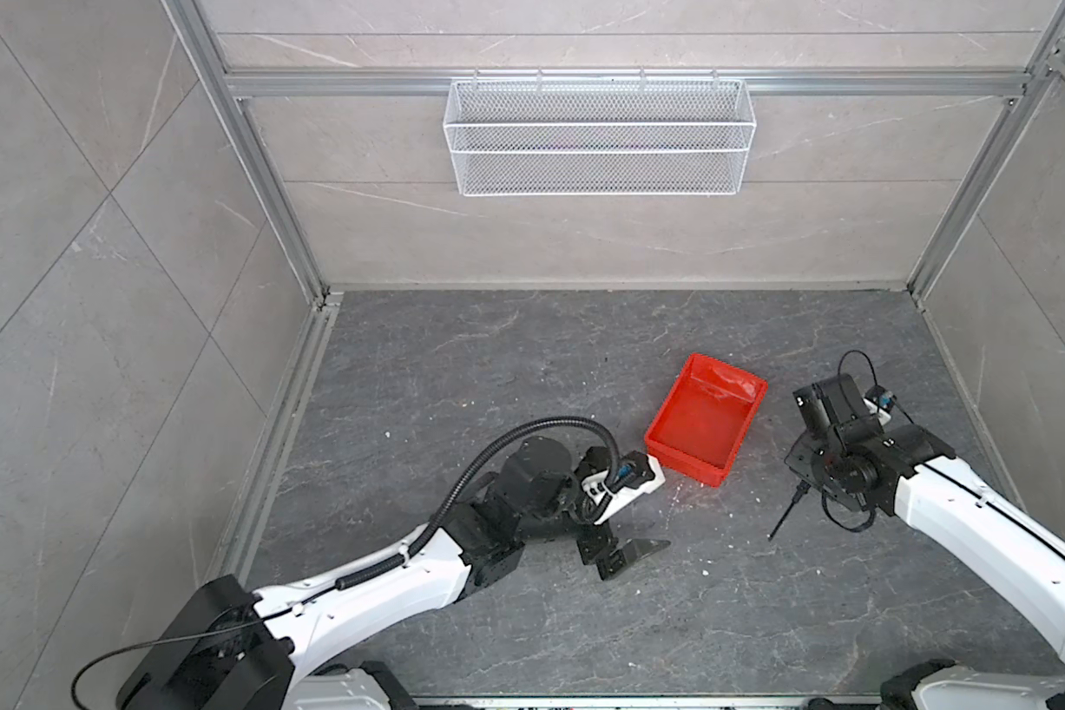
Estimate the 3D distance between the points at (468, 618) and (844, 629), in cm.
49.9
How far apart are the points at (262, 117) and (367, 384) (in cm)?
45.7
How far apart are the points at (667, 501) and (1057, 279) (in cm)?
66.6
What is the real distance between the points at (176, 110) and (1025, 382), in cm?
131.7
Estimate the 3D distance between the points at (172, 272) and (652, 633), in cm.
79.6
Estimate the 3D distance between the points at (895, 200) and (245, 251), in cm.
112.1
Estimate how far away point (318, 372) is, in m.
1.113
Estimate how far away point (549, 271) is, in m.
1.242
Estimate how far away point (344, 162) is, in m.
1.058
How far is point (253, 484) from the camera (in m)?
1.022
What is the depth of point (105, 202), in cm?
73.3
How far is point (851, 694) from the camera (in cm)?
79.2
